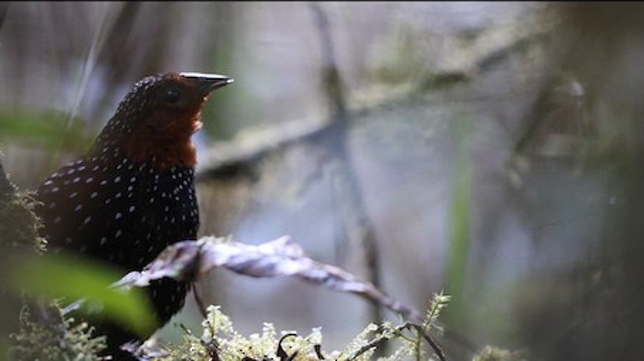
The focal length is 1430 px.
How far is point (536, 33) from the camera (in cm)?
107.8
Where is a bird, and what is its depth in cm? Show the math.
Pixel: (132, 192)
Edges: (104, 354), (169, 73)
Size in the image = √((169 − 104)² + (354 − 73)²) = 288 px
Real size ≈ 15.5 cm
Distance from the camera = focal length × real size ÷ size in the image = 1430 × 15.5 ÷ 288 = 77.0 cm
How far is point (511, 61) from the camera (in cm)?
112.6
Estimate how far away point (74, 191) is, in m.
0.760
